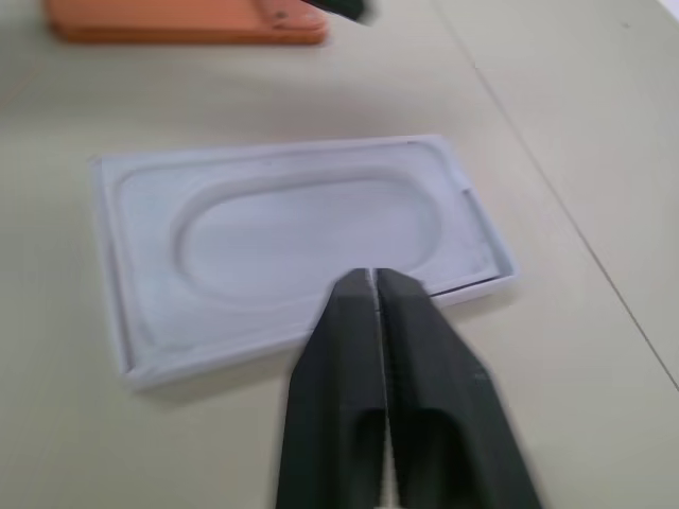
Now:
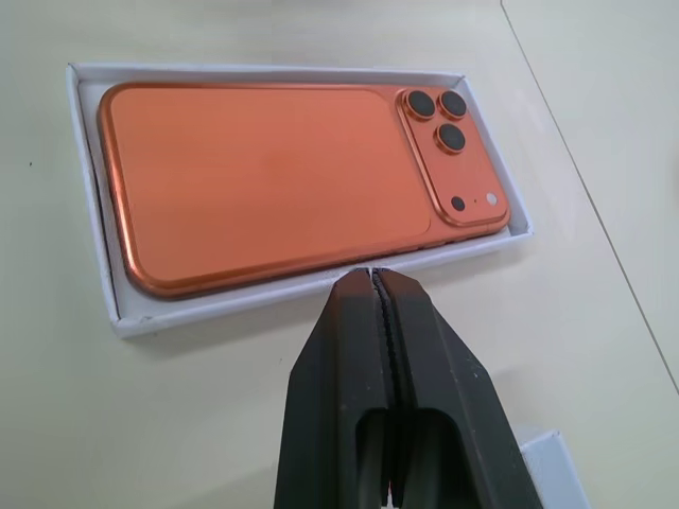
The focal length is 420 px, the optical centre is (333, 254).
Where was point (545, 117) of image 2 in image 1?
[552, 190]
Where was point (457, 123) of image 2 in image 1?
moved
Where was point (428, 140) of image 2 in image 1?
moved
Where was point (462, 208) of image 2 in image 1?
moved
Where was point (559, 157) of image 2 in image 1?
[571, 228]
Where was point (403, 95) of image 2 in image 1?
moved
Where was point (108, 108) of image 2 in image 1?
moved
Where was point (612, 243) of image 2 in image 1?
[640, 311]
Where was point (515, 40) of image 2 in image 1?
[513, 121]
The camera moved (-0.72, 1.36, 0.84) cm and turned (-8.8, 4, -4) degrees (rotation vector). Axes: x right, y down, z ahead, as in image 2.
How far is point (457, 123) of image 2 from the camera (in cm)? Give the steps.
Same point in image 1: it moved, so can't triangulate
Depth: about 21.9 cm
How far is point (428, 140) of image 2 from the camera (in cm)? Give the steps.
Same point in image 1: it moved, so can't triangulate
Depth: about 20.6 cm
